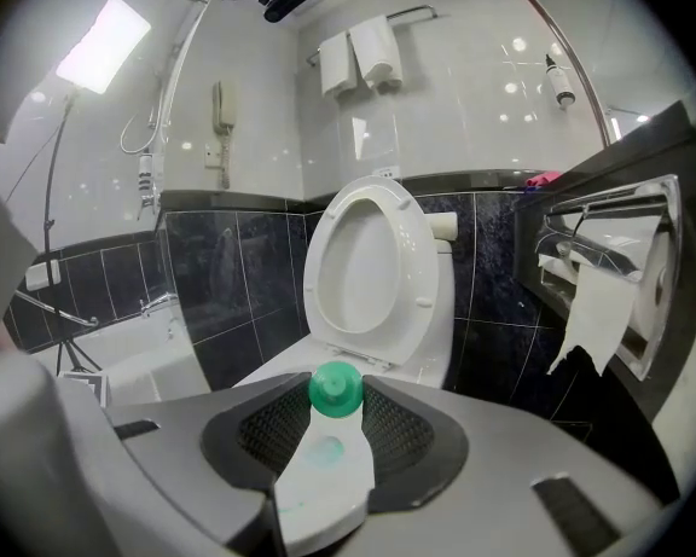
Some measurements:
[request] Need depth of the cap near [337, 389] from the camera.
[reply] Relative to the camera, the cap near [337, 389] sits at a depth of 9.8 cm.
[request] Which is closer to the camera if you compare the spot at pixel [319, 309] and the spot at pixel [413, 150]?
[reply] Between the spot at pixel [319, 309] and the spot at pixel [413, 150], the lens is nearest to the spot at pixel [319, 309].
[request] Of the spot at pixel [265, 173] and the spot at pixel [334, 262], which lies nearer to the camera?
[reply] For the spot at pixel [265, 173] versus the spot at pixel [334, 262], closer to the camera is the spot at pixel [334, 262].
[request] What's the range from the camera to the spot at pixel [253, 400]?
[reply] The depth of the spot at pixel [253, 400] is 6.5 cm.
